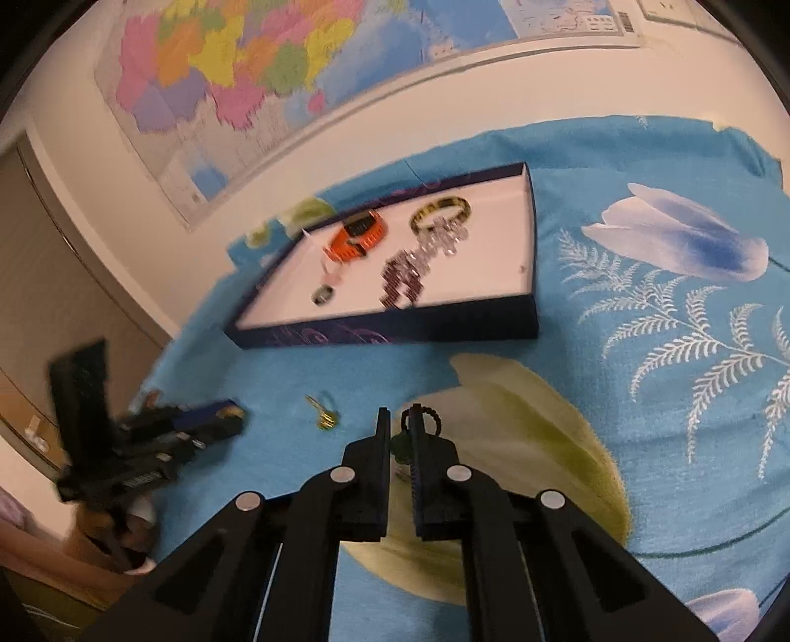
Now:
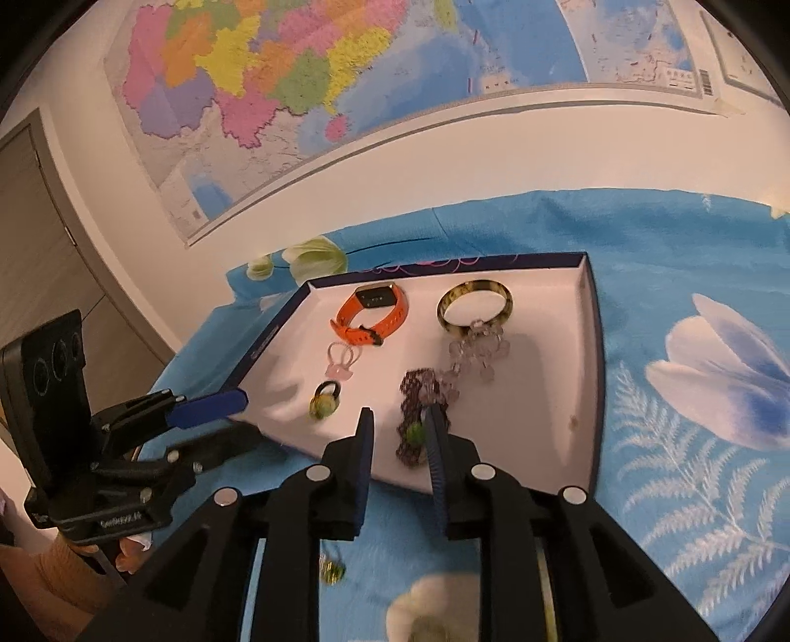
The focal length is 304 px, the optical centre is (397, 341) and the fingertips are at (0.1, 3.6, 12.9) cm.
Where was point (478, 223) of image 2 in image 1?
[441, 163]
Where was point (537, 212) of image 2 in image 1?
[489, 147]
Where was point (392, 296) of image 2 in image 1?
[373, 221]
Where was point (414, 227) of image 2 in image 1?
[390, 175]
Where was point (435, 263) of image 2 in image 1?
[406, 192]
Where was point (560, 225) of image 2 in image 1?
[510, 154]
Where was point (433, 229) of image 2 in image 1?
[406, 174]
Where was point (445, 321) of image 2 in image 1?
[416, 227]
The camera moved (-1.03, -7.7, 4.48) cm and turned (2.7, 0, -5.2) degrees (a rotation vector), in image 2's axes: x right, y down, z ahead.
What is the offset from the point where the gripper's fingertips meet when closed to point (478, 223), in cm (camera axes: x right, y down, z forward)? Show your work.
Same point in image 1: (441, 163)
Lens distortion: too large to triangulate
Depth by eye ≈ 29.5 cm
Right of the camera ≈ 8.5 cm
Down from the camera ≈ -12.5 cm
Offset = (right, down, depth) − fingertips = (8.5, -12.5, 29.5) − (0.1, 3.6, 12.9) = (8.4, -16.1, 16.6) cm
Between the fingers? no
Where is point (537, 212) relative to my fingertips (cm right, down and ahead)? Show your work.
Same point in image 1: (489, 147)
Lens distortion: too large to triangulate
Depth by eye ≈ 26.2 cm
Right of the camera ≈ 14.2 cm
Down from the camera ≈ -13.0 cm
Offset = (right, down, depth) − fingertips = (14.2, -13.0, 26.2) − (0.1, 3.6, 12.9) = (14.1, -16.6, 13.3) cm
Between the fingers? no
